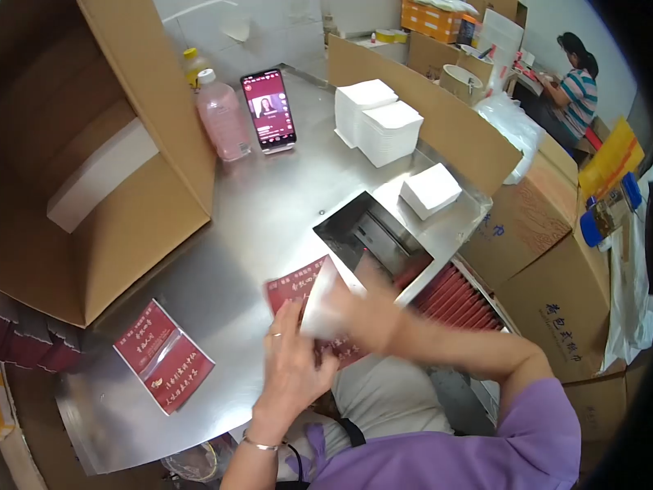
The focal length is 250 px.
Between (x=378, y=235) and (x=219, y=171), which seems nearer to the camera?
(x=219, y=171)

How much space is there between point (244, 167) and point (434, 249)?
1.351 ft

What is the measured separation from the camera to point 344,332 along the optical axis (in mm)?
271

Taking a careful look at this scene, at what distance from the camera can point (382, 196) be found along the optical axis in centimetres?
44.8

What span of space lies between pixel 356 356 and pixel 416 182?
292mm

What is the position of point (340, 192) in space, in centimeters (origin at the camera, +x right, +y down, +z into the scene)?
(2.6, -9.4, 44.6)

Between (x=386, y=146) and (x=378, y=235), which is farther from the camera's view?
(x=378, y=235)

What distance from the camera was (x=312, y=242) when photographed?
0.403m

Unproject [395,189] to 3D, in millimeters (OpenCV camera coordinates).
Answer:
(132, -103, 456)

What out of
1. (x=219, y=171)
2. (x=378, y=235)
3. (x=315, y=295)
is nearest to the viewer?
(x=315, y=295)

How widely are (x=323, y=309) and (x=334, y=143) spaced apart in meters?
0.364

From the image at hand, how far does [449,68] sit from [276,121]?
0.422 meters

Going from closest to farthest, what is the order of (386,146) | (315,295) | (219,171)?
(315,295)
(386,146)
(219,171)

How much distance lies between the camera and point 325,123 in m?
0.529

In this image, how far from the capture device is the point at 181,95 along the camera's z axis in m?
0.318

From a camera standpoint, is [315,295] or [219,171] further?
[219,171]

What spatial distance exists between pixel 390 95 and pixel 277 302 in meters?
0.423

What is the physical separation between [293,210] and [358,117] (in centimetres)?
21.2

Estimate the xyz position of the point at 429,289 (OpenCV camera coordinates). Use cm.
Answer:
(19.9, 8.4, 44.8)

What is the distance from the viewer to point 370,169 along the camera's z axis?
0.474 meters

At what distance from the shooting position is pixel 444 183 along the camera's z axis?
1.340 ft

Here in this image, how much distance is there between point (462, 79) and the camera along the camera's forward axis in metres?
0.403

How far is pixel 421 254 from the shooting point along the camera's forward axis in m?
0.454
